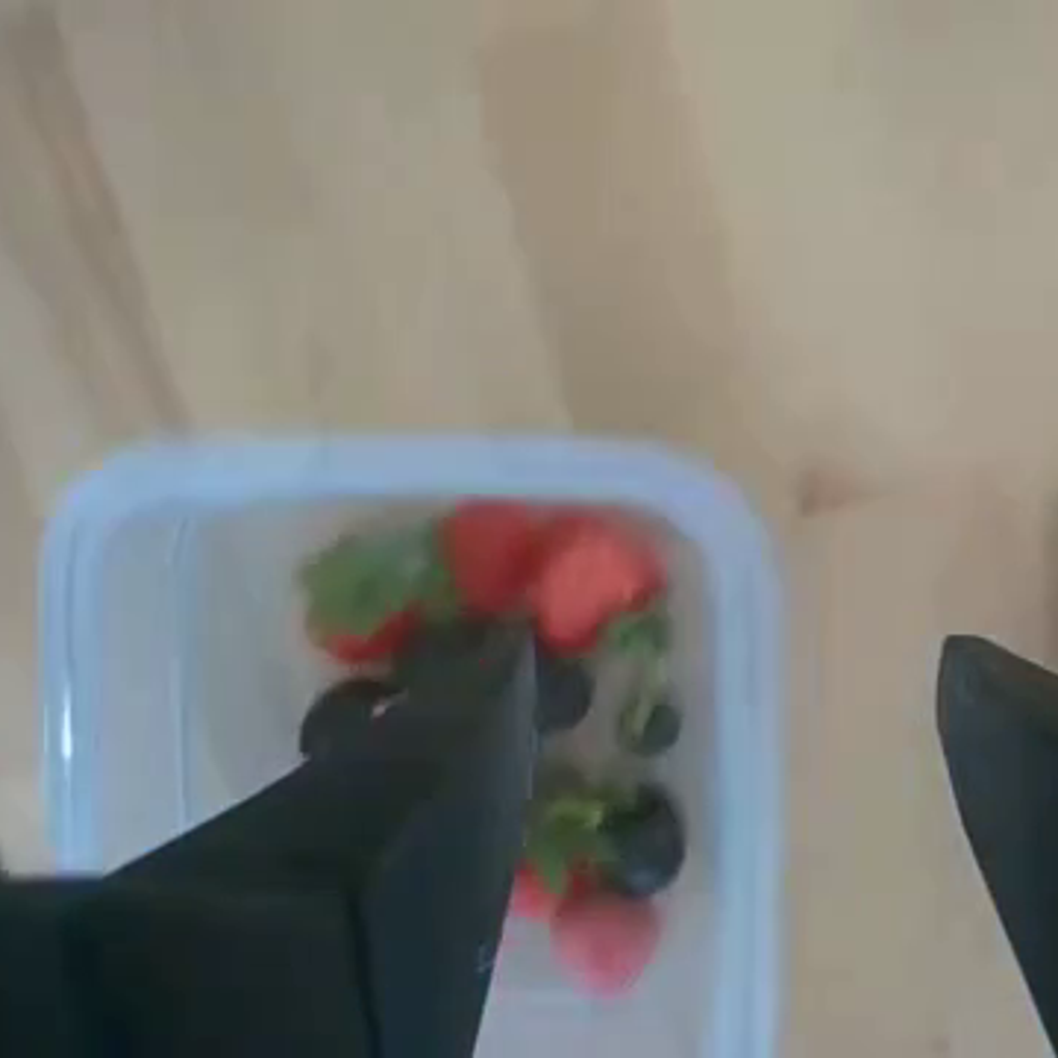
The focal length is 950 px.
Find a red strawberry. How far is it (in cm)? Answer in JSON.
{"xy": [598, 577], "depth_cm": 21.3}
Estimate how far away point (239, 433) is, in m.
0.237
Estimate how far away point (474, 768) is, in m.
0.078
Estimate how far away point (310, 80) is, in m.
0.227
